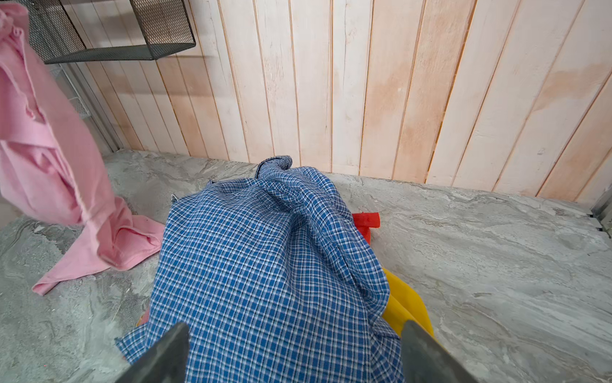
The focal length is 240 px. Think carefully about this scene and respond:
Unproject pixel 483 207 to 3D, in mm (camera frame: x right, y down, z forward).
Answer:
(310, 27, 438)

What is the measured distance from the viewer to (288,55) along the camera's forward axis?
46.7 cm

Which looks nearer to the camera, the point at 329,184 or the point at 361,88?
the point at 329,184

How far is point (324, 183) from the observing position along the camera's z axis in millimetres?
263

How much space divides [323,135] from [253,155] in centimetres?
19.7

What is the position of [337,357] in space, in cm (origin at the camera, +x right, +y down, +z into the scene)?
(0.9, 4.7, 7.2)

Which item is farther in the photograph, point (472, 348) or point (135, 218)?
point (135, 218)

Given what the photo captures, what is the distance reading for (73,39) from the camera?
0.543m

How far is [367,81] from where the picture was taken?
450 mm

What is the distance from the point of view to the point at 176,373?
7.7 centimetres

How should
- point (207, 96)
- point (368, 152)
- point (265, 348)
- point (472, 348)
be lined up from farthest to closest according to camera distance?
point (207, 96) > point (368, 152) > point (472, 348) > point (265, 348)

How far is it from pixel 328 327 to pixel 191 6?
0.572 meters

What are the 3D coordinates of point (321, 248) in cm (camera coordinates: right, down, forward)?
(1.4, 5.3, 23.7)

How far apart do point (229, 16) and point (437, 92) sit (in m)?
0.401

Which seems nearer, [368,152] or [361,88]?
[361,88]

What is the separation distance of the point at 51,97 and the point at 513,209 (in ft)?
2.356

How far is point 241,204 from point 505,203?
0.462 m

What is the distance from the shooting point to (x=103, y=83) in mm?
642

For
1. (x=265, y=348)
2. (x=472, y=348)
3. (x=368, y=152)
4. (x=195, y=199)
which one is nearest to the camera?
(x=265, y=348)

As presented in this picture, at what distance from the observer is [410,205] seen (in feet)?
1.502

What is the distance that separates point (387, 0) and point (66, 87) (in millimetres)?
785

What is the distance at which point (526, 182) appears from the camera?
1.512 feet

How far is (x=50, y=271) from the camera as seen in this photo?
1.310 feet
